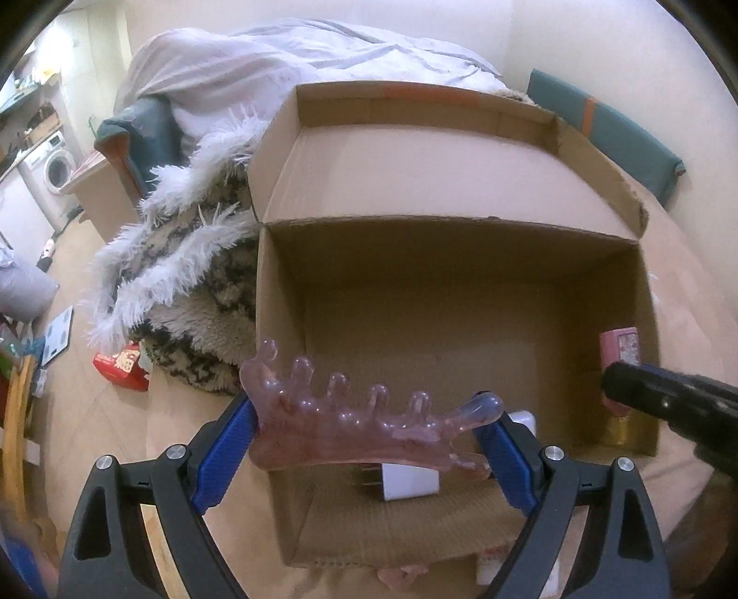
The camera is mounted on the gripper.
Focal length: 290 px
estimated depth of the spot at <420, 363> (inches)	8.9
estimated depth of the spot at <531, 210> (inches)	6.2
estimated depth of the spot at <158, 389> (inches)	9.0
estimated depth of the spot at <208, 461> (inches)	2.4
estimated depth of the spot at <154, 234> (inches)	9.3
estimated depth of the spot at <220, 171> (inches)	7.5
